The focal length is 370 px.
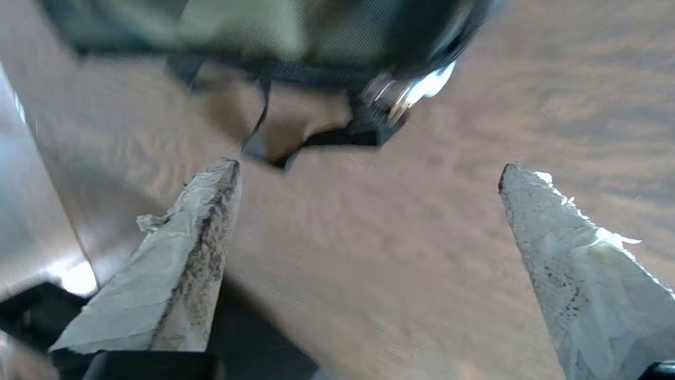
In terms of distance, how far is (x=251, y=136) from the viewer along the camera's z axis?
1.510 ft

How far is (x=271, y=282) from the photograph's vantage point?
1.866 ft

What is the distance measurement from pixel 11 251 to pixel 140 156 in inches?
30.08

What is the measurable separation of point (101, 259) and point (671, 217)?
934 millimetres

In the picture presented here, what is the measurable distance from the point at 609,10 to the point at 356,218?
0.296 meters

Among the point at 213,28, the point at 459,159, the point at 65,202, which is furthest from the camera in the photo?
the point at 65,202

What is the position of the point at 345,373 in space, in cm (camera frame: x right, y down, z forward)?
(1.2, 29.1, 58.7)

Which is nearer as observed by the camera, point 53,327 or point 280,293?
point 53,327

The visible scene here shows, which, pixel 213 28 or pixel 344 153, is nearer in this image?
pixel 213 28

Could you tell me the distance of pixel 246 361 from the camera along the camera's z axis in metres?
0.498

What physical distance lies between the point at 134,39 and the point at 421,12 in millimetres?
184

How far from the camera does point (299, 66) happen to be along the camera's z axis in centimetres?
20.9

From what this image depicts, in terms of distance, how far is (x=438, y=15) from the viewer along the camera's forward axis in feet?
0.551

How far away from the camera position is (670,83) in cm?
26.6

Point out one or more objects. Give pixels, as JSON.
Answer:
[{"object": "bright metal buckle", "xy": [414, 90]}]

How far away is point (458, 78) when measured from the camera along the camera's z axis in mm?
328

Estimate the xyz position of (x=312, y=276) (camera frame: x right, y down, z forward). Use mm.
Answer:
(-35, 122, 522)

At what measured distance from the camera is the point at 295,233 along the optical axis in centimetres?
50.0
